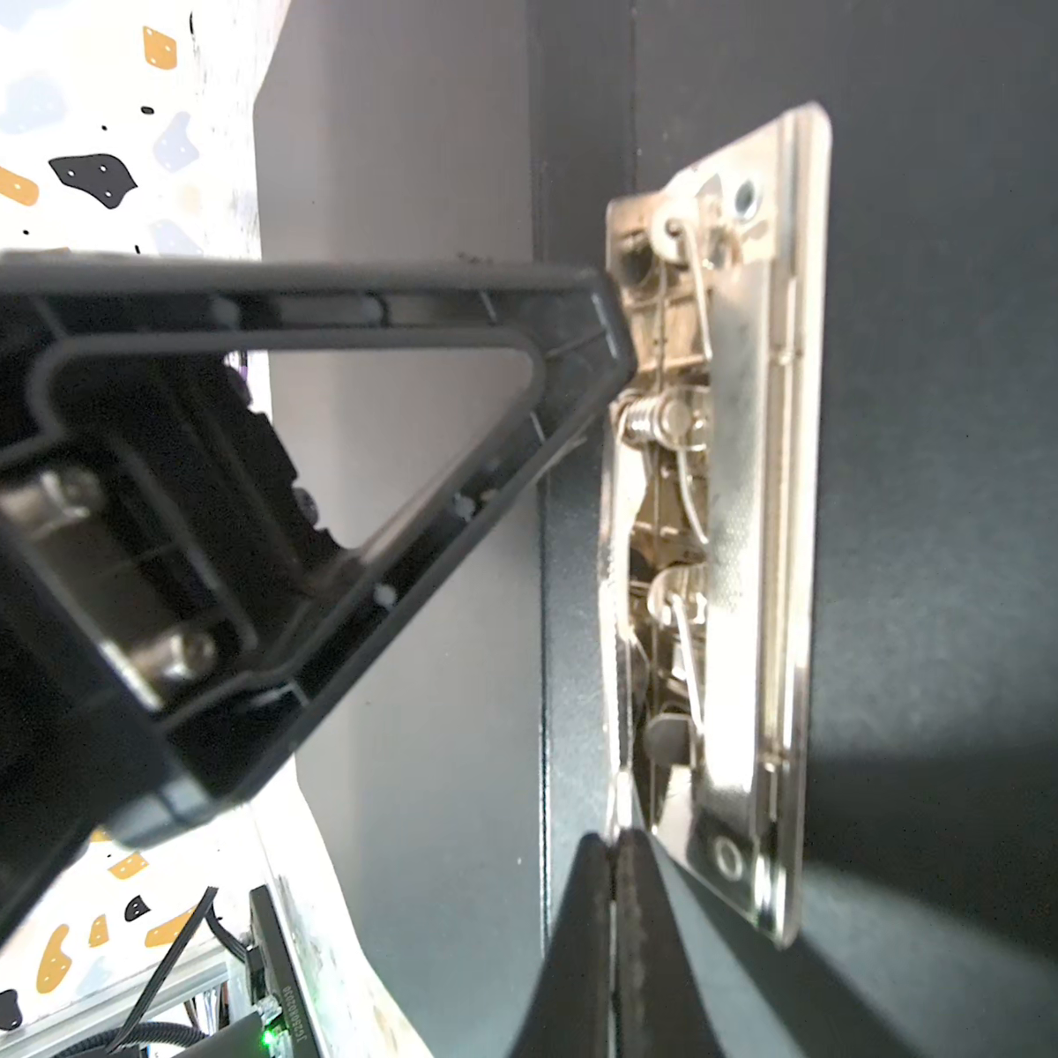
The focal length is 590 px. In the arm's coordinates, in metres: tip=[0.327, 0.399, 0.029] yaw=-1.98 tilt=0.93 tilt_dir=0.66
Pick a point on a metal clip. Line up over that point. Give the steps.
Metal clip: at (734, 513)
Where the gripper would land: (663, 832)
Gap right in the picture: about 0.017 m
Gap up in the picture: about 0.052 m
Picture right, in the arm's axes = (cos(yaw), sin(yaw)) = (cos(-1.98), sin(-1.98)) = (-0.398, -0.917)
Picture up, in the arm's axes = (-sin(yaw), cos(yaw)) = (0.917, -0.398)
Move = gap right * picture right + gap up * picture up = 0.017 * (-0.398, -0.917) + 0.052 * (0.917, -0.398) = (0.041, -0.036) m
Goal = tip + move = (0.327, 0.399) + (0.041, -0.036) = (0.368, 0.363) m
Distance to move = sqrt(0.041^2 + (-0.036)^2) = 0.055 m
Lined up already (within 0.02 m)? 0.055 >= 0.02, so no
